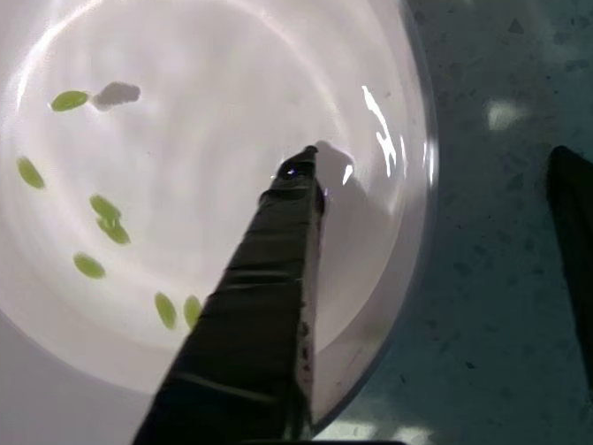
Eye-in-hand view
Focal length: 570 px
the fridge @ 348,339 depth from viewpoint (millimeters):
Not in this picture
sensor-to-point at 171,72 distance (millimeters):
158
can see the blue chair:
No
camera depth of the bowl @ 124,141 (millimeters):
165
